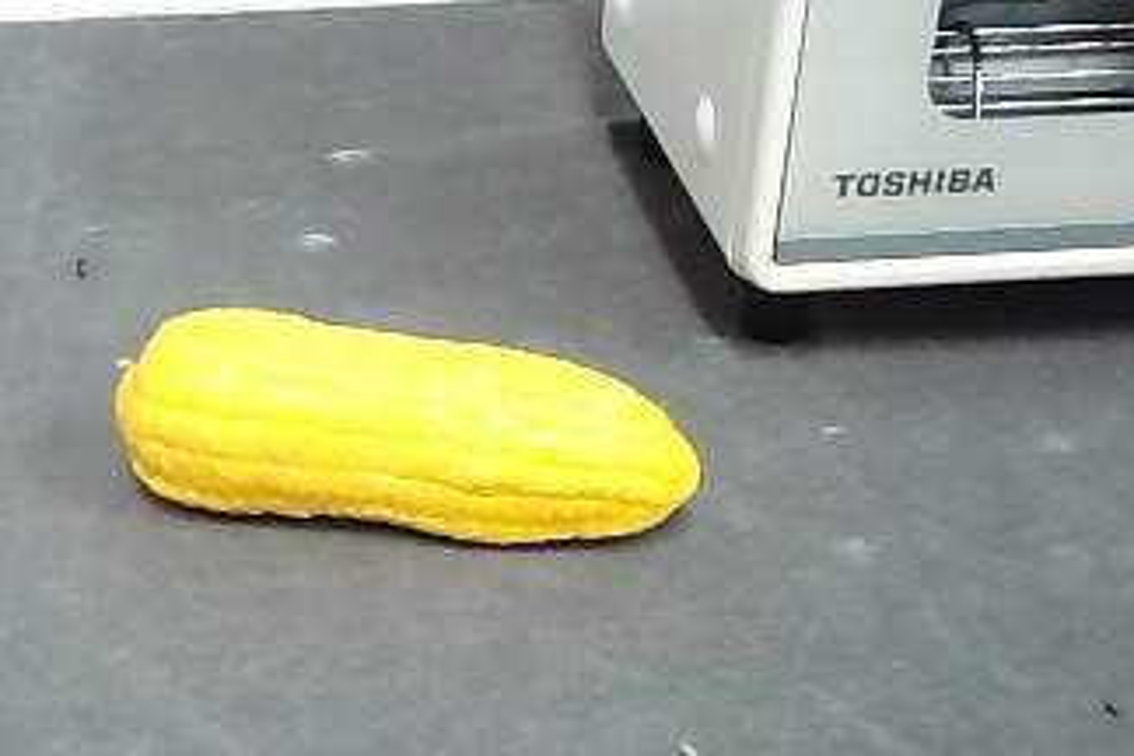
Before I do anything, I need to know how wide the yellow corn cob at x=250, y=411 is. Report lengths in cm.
4.4

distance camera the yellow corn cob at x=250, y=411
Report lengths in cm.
35.5

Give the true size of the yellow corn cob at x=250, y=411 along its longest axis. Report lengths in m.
0.134

